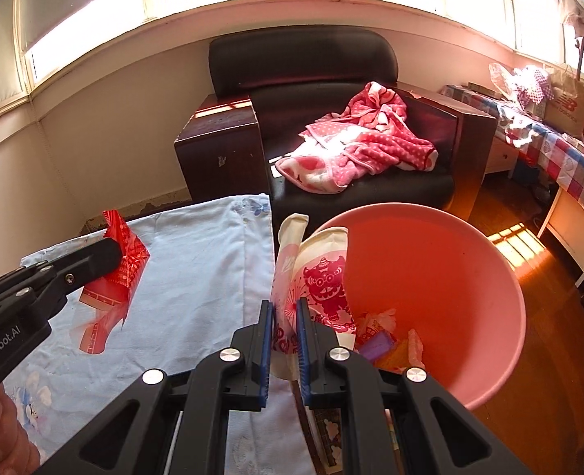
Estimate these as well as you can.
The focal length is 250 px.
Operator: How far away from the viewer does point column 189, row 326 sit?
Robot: about 21.5 cm
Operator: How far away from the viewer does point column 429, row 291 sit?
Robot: about 28.9 cm
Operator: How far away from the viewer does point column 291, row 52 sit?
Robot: about 78.9 cm
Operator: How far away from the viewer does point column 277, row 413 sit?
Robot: about 15.4 cm
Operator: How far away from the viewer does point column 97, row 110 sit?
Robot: about 81.8 cm
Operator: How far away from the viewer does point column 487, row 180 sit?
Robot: about 123.3 cm
